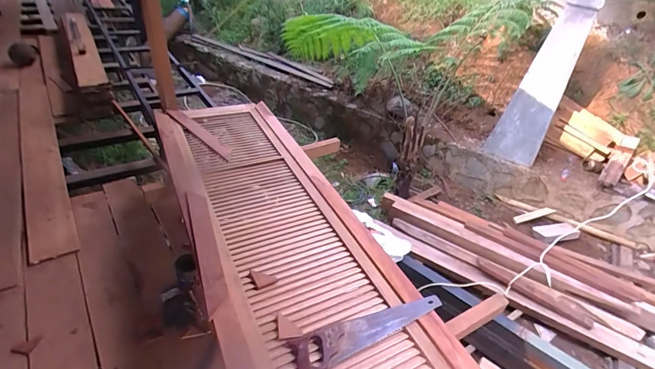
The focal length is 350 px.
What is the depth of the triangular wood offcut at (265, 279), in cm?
112.9
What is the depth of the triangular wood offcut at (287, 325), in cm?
101.0
